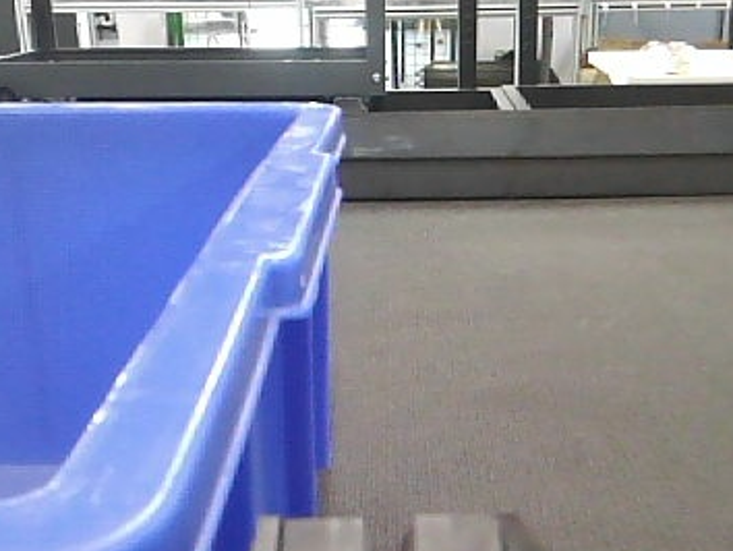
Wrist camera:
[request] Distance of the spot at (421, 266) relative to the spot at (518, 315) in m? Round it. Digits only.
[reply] 0.14
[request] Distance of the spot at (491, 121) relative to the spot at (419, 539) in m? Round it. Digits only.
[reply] 0.90
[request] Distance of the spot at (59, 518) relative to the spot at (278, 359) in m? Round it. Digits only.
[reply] 0.12
